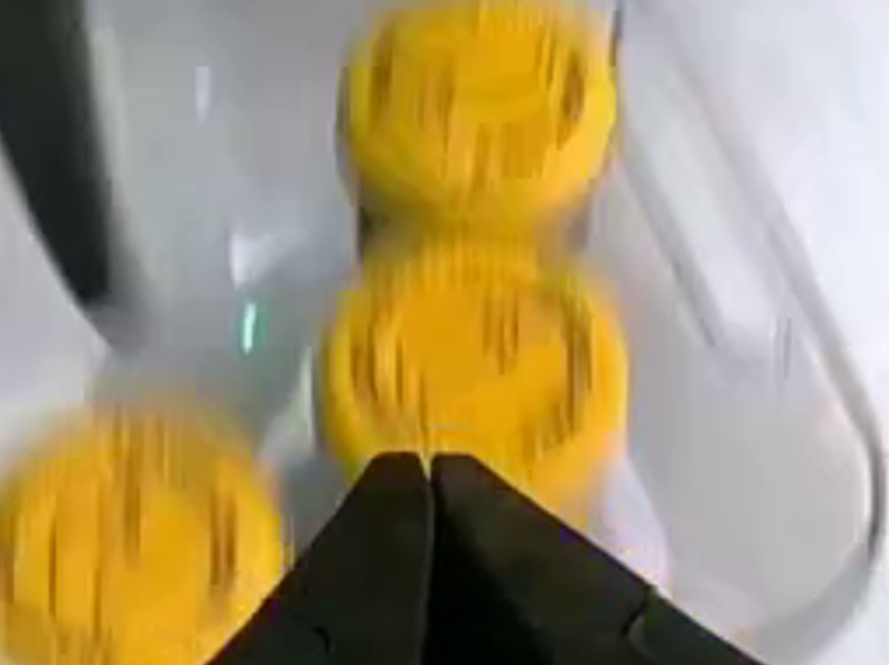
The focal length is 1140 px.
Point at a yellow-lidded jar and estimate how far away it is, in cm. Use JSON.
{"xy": [484, 89], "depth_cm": 20.4}
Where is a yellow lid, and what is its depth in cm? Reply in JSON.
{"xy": [474, 344], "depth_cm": 17.7}
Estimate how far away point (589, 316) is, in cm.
17.6
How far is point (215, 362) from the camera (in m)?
0.302
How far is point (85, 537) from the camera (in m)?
0.160
